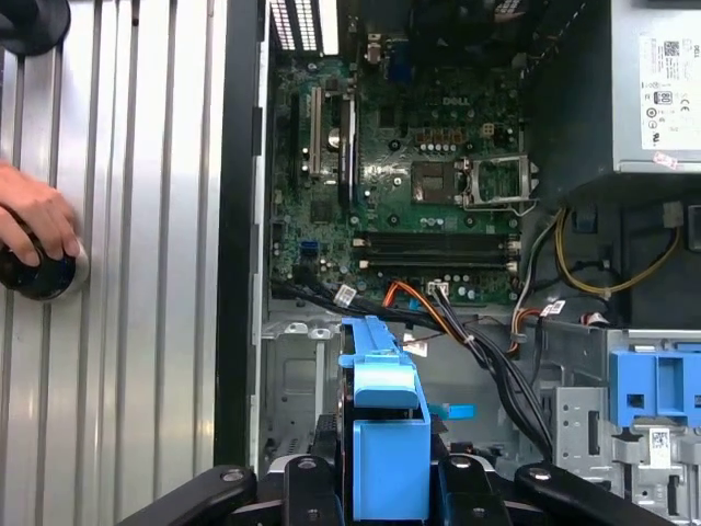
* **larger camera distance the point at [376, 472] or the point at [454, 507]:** the point at [376, 472]
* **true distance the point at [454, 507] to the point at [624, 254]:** 43 centimeters
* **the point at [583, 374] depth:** 31 centimeters
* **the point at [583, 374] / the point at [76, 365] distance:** 47 centimeters
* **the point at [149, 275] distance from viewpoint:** 45 centimeters
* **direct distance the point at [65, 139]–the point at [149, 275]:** 17 centimeters
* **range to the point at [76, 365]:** 44 centimeters
